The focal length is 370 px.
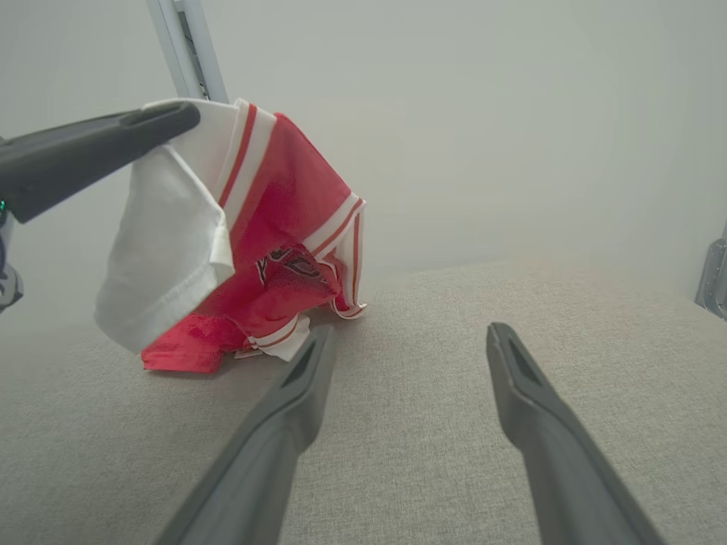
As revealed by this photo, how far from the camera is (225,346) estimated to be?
0.352 m

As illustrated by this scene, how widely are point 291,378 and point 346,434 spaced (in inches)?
7.28

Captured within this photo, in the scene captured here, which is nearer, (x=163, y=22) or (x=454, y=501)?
(x=454, y=501)

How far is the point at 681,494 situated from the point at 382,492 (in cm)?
16.1

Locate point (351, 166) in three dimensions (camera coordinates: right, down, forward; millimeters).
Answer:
(-20, -196, 703)

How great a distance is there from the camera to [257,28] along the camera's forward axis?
2.033ft

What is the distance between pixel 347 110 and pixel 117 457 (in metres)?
0.585

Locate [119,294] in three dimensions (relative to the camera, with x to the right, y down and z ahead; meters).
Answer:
(-0.115, 0.011, 0.188)

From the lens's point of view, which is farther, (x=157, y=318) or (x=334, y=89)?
(x=334, y=89)

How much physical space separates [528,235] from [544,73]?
300 mm

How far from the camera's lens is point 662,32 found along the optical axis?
1.864ft

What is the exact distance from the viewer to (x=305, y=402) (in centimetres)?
8.1

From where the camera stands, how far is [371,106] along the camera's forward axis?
0.657m

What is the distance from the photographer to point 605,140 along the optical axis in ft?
2.129

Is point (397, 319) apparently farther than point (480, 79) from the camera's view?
No

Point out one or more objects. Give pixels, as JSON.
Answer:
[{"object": "garment", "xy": [285, 228]}]

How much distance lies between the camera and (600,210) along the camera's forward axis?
0.705 metres

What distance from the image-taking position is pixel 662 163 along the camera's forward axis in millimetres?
658
